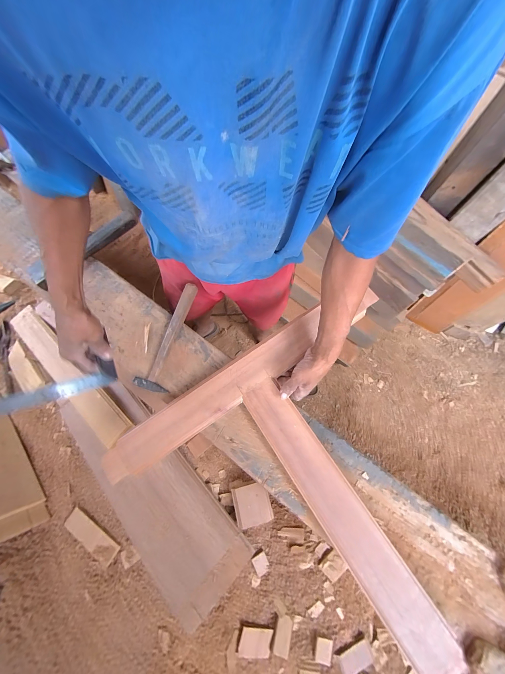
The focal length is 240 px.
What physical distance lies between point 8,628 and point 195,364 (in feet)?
2.010

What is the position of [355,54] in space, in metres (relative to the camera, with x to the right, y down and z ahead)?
(0.067, -0.185, 0.156)

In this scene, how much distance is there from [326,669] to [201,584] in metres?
0.338

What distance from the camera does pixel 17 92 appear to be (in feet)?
0.646

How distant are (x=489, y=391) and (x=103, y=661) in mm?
1699

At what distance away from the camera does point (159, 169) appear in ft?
0.797

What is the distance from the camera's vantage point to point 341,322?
43.8cm

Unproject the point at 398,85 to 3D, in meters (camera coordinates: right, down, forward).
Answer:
(0.103, -0.177, 0.168)

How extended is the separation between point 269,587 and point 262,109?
873mm

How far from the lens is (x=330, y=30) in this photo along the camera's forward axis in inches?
5.85

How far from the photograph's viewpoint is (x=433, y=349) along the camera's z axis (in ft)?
4.095

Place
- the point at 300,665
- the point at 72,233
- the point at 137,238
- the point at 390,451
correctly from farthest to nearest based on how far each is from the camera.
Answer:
1. the point at 137,238
2. the point at 390,451
3. the point at 300,665
4. the point at 72,233

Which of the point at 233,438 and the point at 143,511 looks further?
the point at 143,511

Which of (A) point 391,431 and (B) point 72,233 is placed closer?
(B) point 72,233

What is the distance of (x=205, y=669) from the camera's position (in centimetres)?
49.9

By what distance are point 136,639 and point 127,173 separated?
0.838 metres

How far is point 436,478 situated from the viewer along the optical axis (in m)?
1.027

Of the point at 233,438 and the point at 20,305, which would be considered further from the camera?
the point at 20,305

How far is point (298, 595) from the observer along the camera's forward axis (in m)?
0.575

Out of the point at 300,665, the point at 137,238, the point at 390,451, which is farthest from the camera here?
the point at 137,238

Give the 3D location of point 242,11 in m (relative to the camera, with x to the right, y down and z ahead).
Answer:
(-0.006, -0.191, 0.141)

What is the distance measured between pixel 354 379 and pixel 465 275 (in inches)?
24.07

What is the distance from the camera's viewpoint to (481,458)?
1.111 metres
